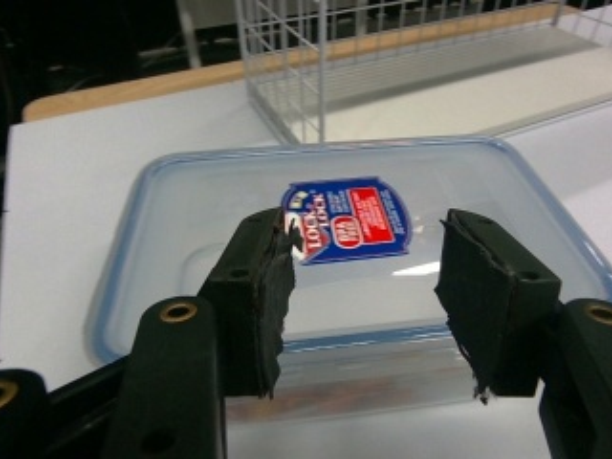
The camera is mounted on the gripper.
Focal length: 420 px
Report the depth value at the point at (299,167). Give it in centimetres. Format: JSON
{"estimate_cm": 20.9}

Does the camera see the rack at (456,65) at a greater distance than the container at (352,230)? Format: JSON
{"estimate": true}

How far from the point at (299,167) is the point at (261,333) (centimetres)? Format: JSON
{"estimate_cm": 14.0}

